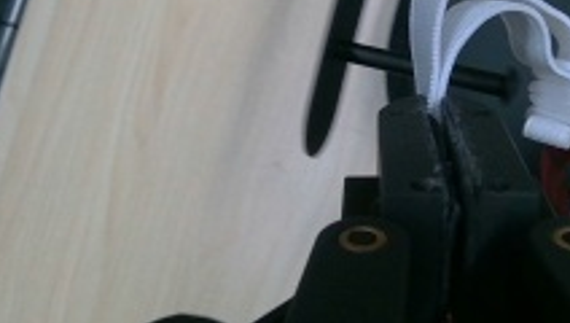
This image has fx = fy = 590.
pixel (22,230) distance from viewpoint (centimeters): 42.8
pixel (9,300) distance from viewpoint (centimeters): 43.8
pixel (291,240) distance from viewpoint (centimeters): 35.3
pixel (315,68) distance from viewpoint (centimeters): 33.7
